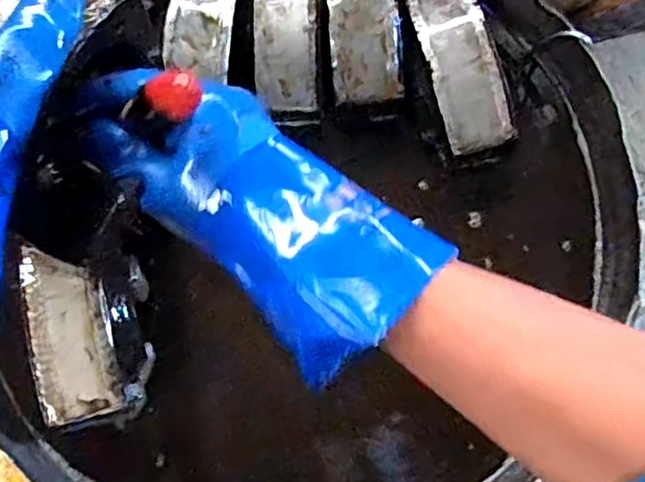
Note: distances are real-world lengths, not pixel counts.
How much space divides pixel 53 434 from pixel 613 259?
1.622 feet

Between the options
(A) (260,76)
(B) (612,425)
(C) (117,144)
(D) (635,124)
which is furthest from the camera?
(D) (635,124)

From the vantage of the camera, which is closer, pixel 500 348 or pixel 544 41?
pixel 500 348

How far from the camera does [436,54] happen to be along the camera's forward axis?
20.87 inches

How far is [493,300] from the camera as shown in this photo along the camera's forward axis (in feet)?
0.99

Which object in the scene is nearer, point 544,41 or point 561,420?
point 561,420

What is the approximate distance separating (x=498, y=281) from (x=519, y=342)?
0.04m

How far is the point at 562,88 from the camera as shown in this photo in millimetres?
582

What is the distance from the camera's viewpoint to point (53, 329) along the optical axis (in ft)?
1.52

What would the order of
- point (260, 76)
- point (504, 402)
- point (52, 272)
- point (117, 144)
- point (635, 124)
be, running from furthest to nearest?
point (635, 124) > point (260, 76) > point (52, 272) > point (117, 144) > point (504, 402)

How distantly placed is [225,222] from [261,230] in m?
0.02

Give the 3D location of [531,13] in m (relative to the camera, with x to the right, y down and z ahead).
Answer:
(0.192, -0.210, 0.564)

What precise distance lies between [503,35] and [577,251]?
228 mm

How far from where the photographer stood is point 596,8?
3.282ft

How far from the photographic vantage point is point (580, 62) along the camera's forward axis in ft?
1.78

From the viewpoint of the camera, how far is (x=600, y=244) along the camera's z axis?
0.55 m

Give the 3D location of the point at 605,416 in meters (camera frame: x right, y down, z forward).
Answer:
(0.120, 0.074, 0.269)

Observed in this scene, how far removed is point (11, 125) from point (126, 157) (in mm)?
66

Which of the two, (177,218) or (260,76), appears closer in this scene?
(177,218)

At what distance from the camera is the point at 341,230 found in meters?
0.30

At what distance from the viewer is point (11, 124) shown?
0.29 meters

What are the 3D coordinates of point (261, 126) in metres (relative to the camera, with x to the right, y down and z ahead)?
(-0.033, -0.062, 0.331)

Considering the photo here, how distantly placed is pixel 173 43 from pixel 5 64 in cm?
26.2
